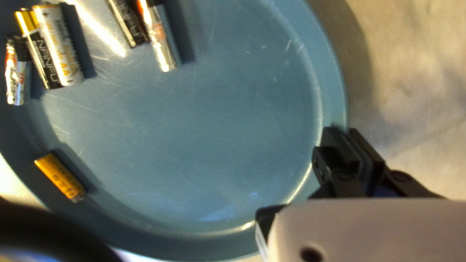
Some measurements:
**Give me the range from the camera to the black-and-silver battery at [18, 66].**
Around 0.170m.

**depth from camera for the orange battery at [51, 166]**
Around 0.204m.

**The orange battery at [51, 166] length?**
Around 0.046m.

